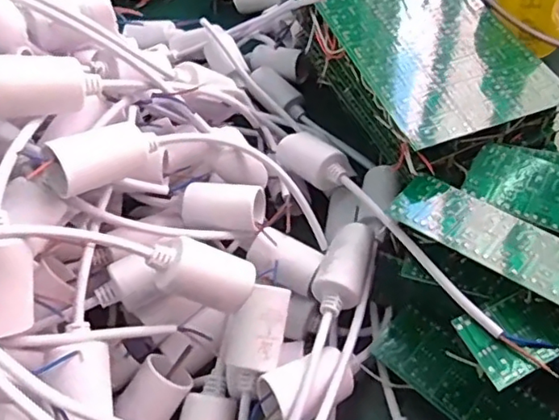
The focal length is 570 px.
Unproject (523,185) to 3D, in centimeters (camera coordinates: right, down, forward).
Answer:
(13.8, -1.4, 30.3)

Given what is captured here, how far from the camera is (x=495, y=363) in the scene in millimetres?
262

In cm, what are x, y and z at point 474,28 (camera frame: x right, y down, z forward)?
(13.2, -12.3, 35.9)

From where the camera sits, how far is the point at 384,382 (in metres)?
0.325

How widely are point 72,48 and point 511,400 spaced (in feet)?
1.044

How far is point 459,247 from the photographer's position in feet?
0.924

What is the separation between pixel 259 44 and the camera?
0.479m

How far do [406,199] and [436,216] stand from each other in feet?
0.065

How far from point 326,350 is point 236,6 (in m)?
0.352

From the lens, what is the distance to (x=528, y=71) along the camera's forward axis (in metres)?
0.336

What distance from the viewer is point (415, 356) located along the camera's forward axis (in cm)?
32.0

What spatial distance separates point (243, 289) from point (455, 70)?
0.184m

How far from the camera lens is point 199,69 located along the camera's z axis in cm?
38.2

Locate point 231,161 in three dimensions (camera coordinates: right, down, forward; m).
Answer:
(-0.026, -0.031, 0.353)

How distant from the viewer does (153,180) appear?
0.349 m

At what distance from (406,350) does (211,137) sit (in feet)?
0.548

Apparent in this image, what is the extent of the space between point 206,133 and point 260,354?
0.428 feet

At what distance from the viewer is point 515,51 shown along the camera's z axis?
0.347 meters
